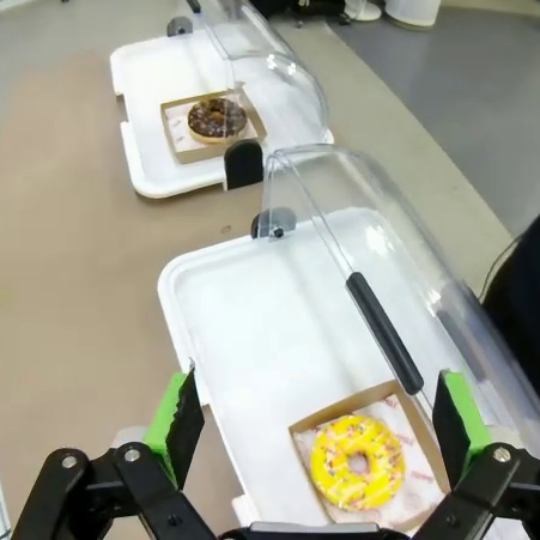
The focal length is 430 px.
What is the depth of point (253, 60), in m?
0.49
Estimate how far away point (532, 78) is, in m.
2.73
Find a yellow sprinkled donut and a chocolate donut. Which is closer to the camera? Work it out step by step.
Yellow sprinkled donut: at (364, 460), depth ≈ 38.7 cm
Chocolate donut: at (216, 116), depth ≈ 63.6 cm
Compare the depths: 38.7 < 63.6
Closer: yellow sprinkled donut
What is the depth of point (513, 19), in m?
3.43
